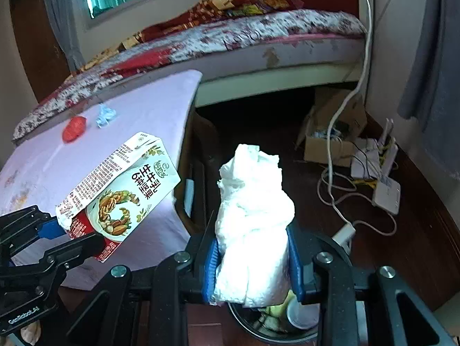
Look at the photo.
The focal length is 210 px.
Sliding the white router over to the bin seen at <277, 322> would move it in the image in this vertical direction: down.
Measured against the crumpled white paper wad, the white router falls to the right in the image.
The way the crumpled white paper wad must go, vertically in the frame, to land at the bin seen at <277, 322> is down.
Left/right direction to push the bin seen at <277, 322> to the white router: right.
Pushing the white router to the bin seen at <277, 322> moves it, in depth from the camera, closer
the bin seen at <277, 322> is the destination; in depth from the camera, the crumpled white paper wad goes farther
